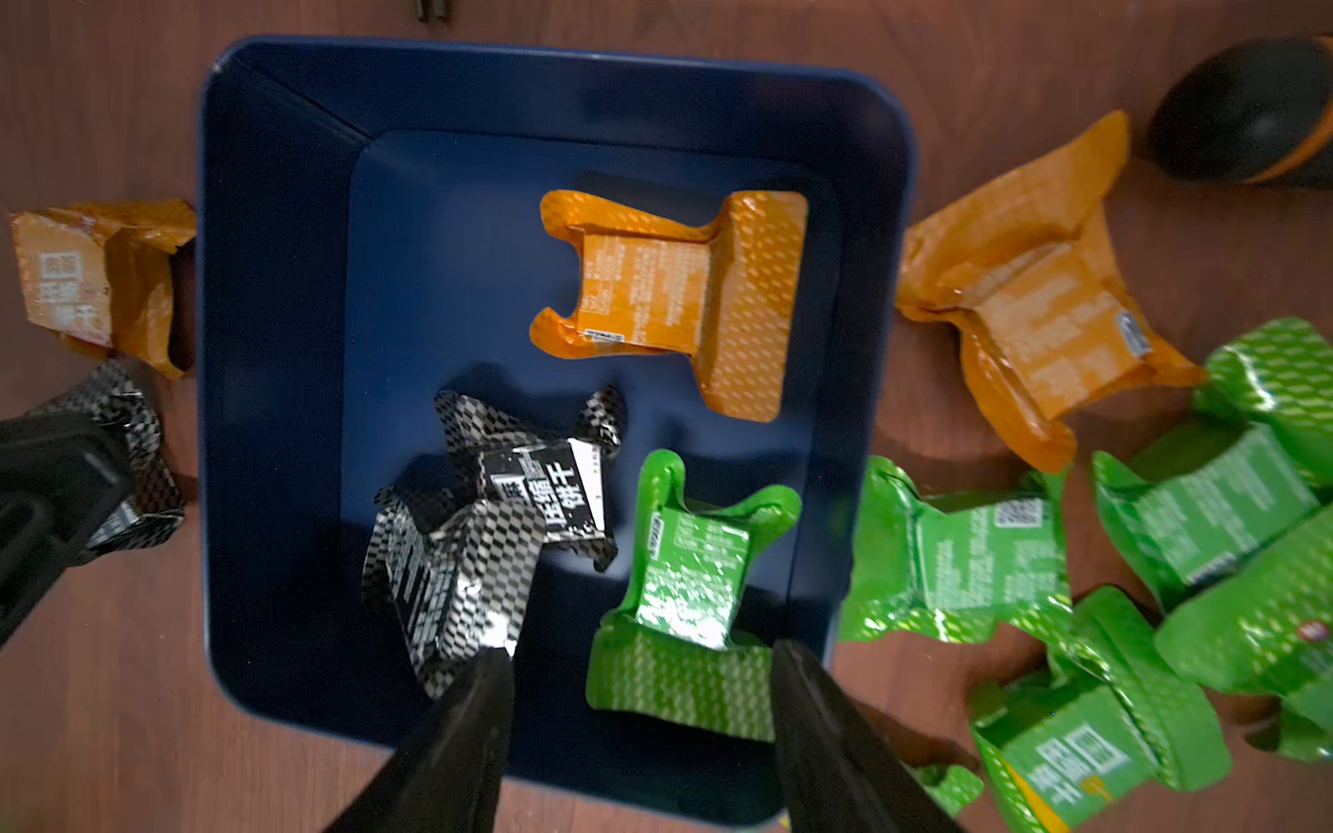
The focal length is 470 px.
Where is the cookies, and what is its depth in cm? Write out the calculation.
Position in the image: (670, 289)
Opposite edges: (580, 290), (793, 308)
Size in pixels = √((793 − 580)² + (308 − 290)²) = 214 px
Physical size ≈ 7.0 cm
Distance from the camera = focal length × physical size / size in pixels = 470 × 7.0 / 214 = 15.4 cm
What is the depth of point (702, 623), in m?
0.159
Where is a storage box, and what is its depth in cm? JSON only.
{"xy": [274, 362], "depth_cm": 15.9}
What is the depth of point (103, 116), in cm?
18.7
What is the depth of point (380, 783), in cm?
5.5
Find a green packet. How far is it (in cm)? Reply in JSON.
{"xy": [693, 570], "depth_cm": 15.9}
